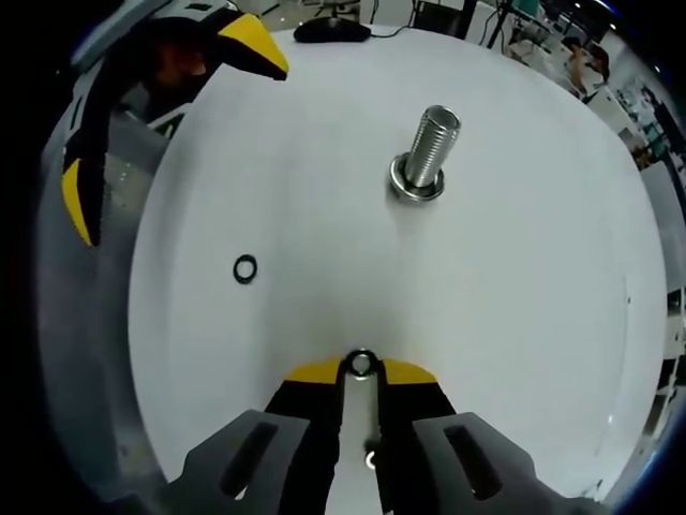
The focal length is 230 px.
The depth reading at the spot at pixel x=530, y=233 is 14.1 cm.
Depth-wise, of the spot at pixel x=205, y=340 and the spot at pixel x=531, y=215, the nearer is the spot at pixel x=205, y=340.
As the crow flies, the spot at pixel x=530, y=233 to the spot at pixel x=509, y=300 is 6.1 cm.
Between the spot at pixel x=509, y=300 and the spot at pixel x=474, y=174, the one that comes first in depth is the spot at pixel x=509, y=300.
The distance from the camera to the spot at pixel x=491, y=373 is 11.9 cm.
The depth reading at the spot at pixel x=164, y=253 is 13.8 cm.
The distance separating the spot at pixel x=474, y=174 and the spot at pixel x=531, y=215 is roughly 6.2 cm.
